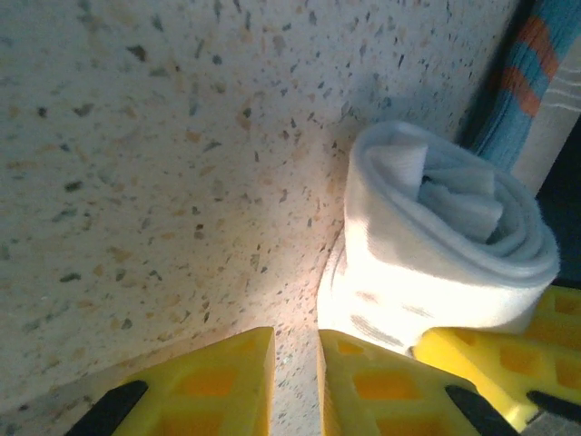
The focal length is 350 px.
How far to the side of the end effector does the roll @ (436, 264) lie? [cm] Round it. 4 centimeters to the right, approximately.
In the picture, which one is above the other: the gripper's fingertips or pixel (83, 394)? In the picture, the gripper's fingertips are above pixel (83, 394).
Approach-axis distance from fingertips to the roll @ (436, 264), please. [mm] Approximately 7 millimeters.
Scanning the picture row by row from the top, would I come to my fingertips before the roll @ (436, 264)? No.
